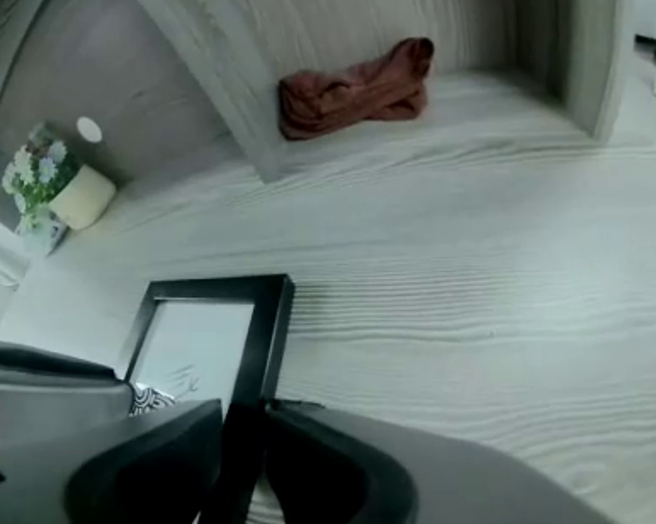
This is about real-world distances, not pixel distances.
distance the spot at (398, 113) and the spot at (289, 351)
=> 19.7 centimeters
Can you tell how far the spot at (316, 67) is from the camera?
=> 23.4 centimeters
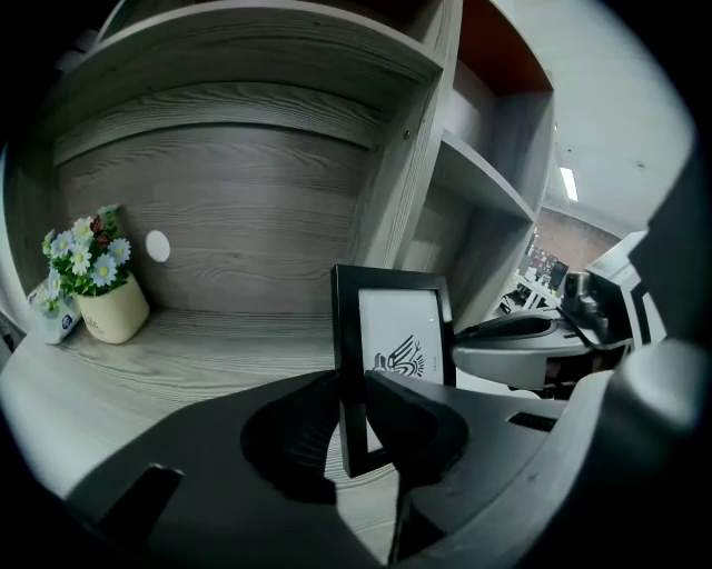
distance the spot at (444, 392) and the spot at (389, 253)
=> 11.2 centimeters
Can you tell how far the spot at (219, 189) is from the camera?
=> 16.6 centimeters
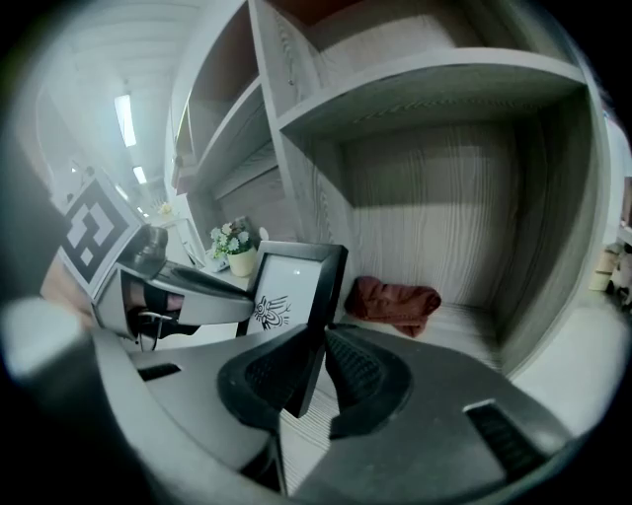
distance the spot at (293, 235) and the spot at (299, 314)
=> 26.7 centimeters
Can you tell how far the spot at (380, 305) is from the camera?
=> 21.0 centimeters
